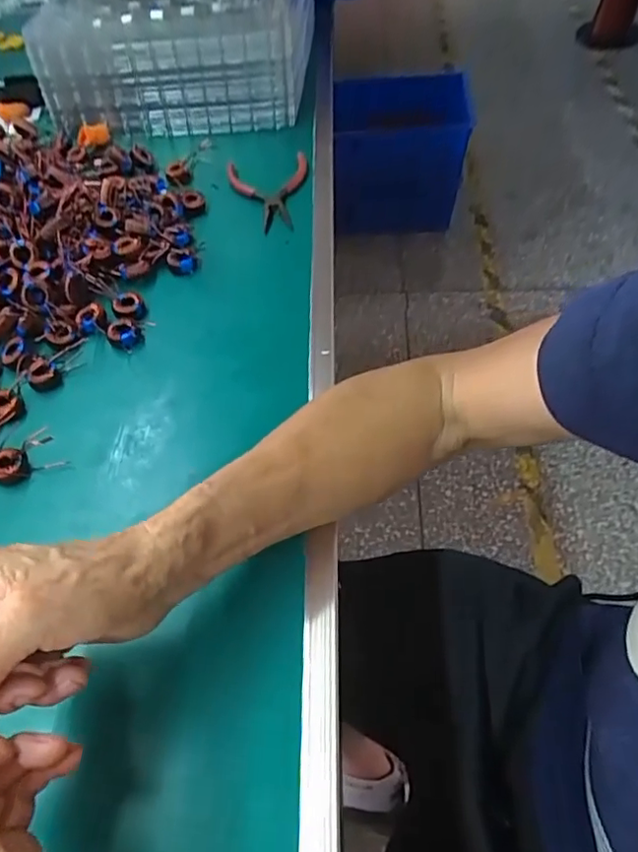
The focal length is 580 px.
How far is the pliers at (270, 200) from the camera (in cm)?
59.1
